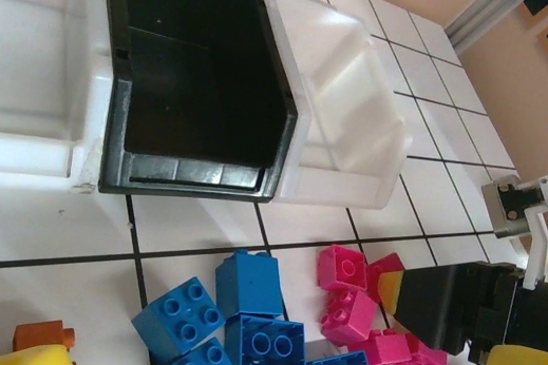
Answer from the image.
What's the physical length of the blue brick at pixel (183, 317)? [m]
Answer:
approximately 0.046 m
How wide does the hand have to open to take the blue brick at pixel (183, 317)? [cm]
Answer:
approximately 3.1 cm
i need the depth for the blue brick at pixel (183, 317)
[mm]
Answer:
approximately 221 mm
